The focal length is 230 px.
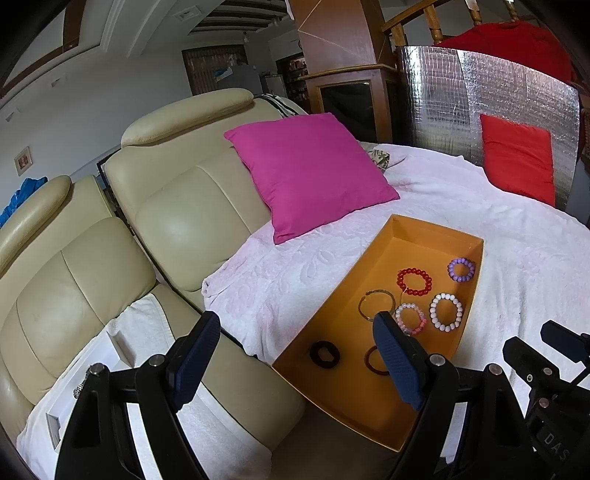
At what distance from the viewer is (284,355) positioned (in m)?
0.286

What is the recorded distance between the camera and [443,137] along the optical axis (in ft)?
2.854

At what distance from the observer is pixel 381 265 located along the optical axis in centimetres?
41.5

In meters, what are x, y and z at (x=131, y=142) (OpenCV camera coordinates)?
(-0.511, -0.345, 0.508)

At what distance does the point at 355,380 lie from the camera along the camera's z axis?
27.1 cm

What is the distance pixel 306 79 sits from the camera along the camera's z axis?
2.992 feet

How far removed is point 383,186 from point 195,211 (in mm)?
532

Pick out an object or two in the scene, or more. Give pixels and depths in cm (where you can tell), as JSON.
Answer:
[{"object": "bangle", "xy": [376, 305]}, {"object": "red bracelet", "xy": [415, 281]}, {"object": "white bracelet", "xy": [446, 312]}, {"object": "purple bracelet", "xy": [461, 270]}, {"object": "sofa", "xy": [177, 207], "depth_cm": 52.5}, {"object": "pink cushion", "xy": [309, 174], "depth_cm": 54.1}]

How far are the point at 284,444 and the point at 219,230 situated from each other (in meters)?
0.512

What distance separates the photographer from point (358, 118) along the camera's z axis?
0.929 m

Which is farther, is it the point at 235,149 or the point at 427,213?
the point at 235,149

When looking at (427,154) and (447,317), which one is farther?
(427,154)

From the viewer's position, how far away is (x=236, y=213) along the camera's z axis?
22.69 inches

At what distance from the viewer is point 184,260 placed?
52.8cm

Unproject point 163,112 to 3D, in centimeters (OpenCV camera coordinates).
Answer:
(-42.2, -45.2, 53.0)

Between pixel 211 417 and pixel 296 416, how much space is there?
14.2cm

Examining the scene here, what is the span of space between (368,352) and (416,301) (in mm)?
120
